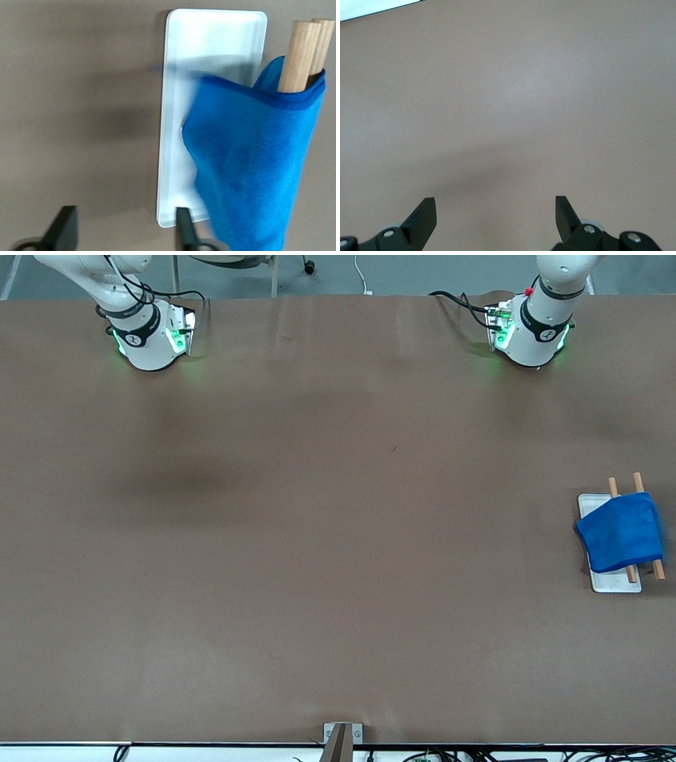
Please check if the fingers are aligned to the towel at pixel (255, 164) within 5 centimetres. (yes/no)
No.
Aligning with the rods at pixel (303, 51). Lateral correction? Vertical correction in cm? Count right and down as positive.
[10.3, -9.9]
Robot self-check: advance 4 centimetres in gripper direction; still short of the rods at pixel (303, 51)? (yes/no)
No.
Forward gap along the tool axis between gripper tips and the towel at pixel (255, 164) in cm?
5.2
